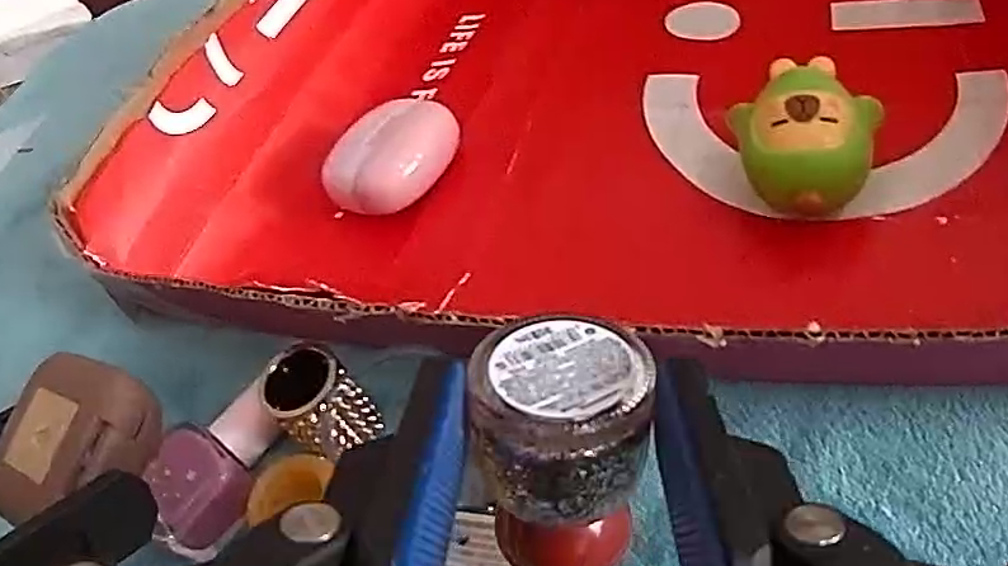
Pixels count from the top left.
1. I'm about to grab the green toy at pixel (806, 133). How wide is it?
A. 3.3 inches B. 1.6 inches C. 0.8 inches D. 6.8 inches
B.
2. i need the depth for the green toy at pixel (806, 133)
A. 8.3 inches B. 4.3 inches
A.
